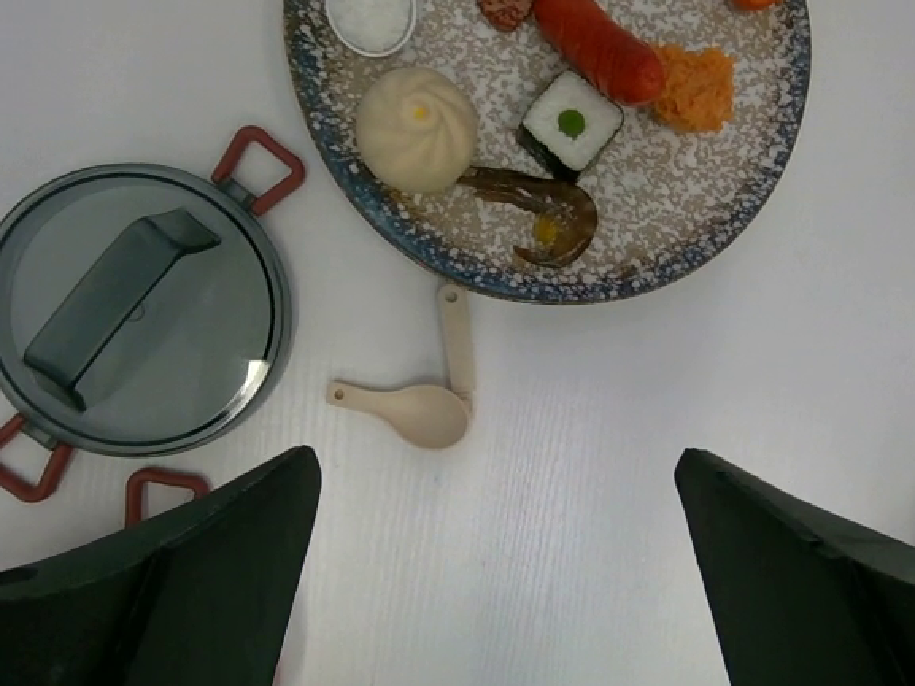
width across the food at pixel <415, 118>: 0.058 meters
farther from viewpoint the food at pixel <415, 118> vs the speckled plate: the speckled plate
